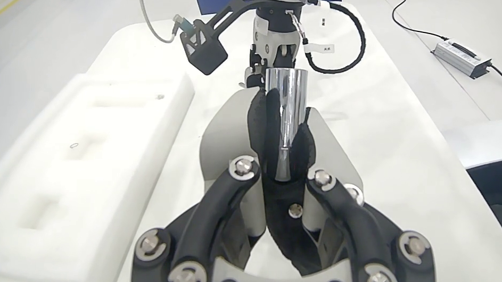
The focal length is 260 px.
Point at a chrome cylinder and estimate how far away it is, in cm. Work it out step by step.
Position in the image: (288, 82)
Edge pixels: (286, 68), (286, 180)
Size in the image = 180 - 68 = 112 px
Physical size ≈ 5.0 cm
Depth = focal length * physical size / size in the image = 260 * 5.0 / 112 = 11.6 cm
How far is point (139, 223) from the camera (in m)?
0.283
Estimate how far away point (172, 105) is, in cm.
37.7
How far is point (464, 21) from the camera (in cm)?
172.0
